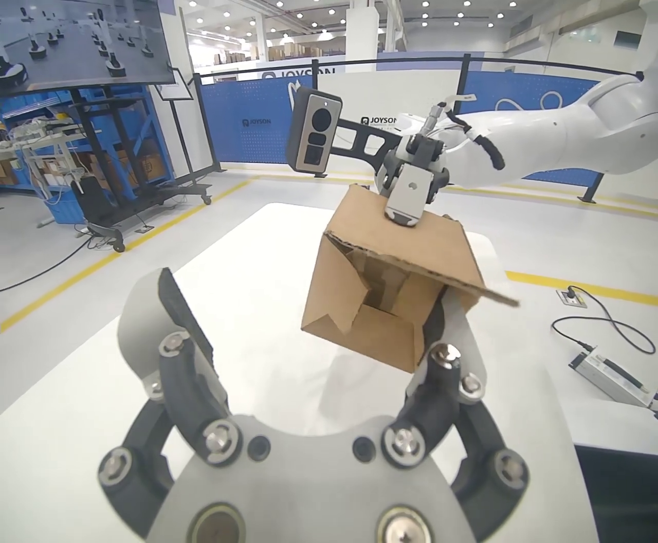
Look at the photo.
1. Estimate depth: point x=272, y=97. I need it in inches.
107.3
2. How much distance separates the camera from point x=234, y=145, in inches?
127.6
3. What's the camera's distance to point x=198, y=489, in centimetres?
5.0
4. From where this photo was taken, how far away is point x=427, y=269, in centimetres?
10.7
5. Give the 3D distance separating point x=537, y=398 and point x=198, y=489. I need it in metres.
0.370
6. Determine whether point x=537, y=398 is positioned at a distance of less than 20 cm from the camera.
Nope
